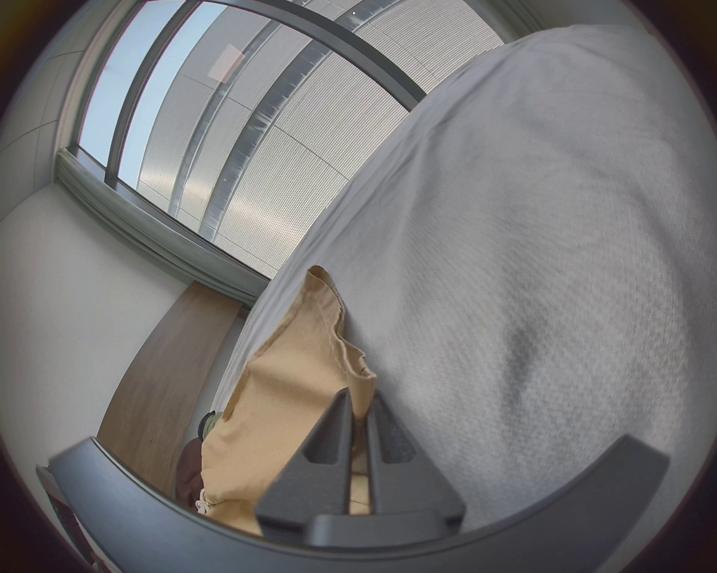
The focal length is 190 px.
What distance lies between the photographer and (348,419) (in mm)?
66

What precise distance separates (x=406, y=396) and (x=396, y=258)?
0.093 meters

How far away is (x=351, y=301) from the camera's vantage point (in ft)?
0.516

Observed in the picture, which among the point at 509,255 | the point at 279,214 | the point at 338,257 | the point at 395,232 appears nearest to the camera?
the point at 509,255

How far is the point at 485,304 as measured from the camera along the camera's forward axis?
0.217 feet

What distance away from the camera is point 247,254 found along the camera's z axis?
1199mm

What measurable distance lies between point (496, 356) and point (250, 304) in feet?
4.681

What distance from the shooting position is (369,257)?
0.177 m

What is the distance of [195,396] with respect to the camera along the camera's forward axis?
689 mm

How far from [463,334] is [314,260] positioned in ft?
1.103

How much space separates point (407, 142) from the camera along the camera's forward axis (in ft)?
1.044

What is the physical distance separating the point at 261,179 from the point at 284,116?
35.9cm

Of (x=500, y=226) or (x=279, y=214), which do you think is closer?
(x=500, y=226)

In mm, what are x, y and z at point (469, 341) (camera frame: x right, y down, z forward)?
(42, 20, 64)

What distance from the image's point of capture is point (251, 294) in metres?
1.196

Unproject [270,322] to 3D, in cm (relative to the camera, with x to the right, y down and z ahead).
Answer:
(-20.5, 8.4, 42.1)

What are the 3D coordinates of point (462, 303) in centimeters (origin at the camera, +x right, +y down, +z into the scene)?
(4.4, 0.7, 7.5)

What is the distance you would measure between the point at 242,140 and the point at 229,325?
107.1 cm

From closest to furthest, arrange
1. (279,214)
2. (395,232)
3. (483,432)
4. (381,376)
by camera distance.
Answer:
1. (483,432)
2. (381,376)
3. (395,232)
4. (279,214)

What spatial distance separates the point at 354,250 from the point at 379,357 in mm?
146

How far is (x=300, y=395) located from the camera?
0.130 meters

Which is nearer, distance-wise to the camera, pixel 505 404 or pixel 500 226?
pixel 505 404

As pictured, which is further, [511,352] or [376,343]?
[376,343]
